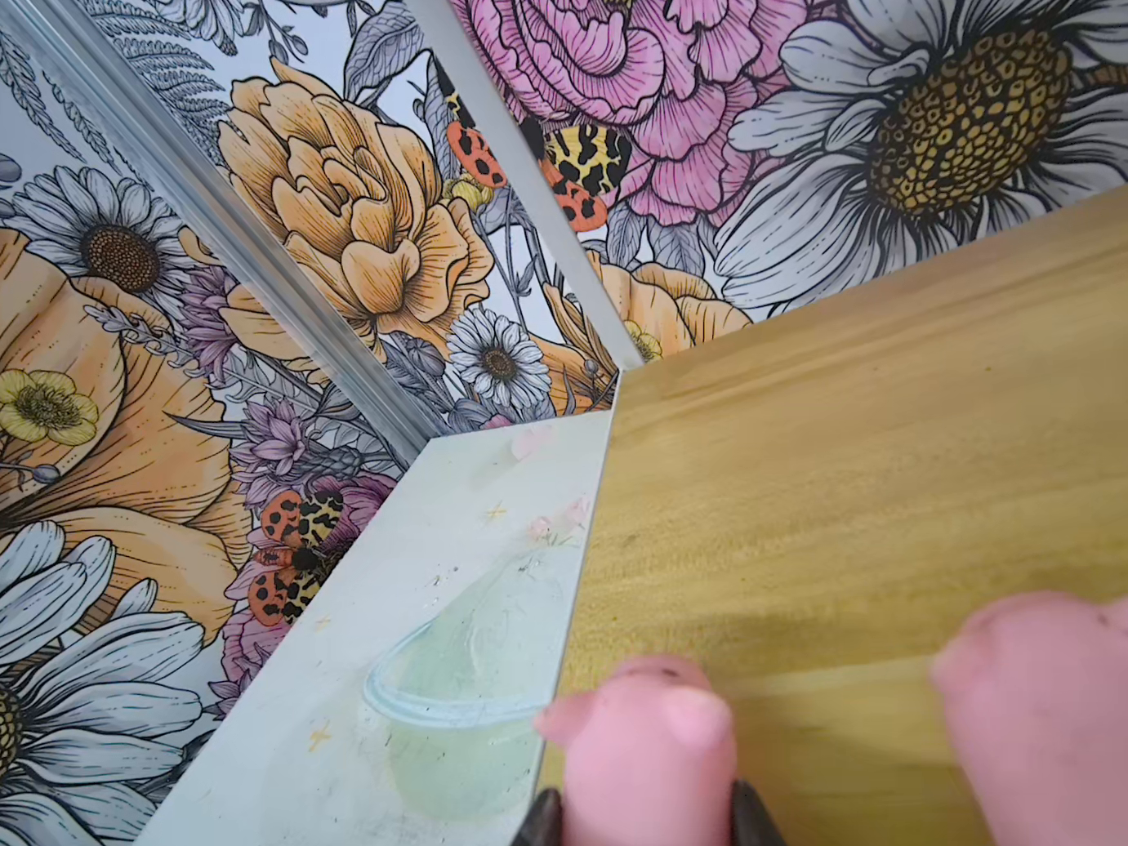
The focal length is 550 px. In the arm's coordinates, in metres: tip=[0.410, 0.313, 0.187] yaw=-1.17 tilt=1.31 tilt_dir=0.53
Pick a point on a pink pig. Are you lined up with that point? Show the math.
Pink pig: pixel (645, 799)
Going straight down, the gripper lands at: (639, 818)
Error right in the image ≈ 0.006 m
Error up in the image ≈ -0.003 m
Image right, in the arm's axes = (cos(yaw), sin(yaw)) = (cos(-1.17), sin(-1.17)) = (0.390, -0.921)
Image up, in the arm's axes = (-sin(yaw), cos(yaw)) = (0.921, 0.390)
Move = error right × image right + error up × image up = 0.006 × (0.390, -0.921) + (-0.003) × (0.921, 0.390) = (0.000, -0.007) m
New position = tip + move = (0.410, 0.313) + (0.000, -0.007) = (0.410, 0.306) m
Distance to move = √(0.000² + (-0.007)²) = 0.007 m
Lined up (within 0.02 m)? 0.007 < 0.02, so yes
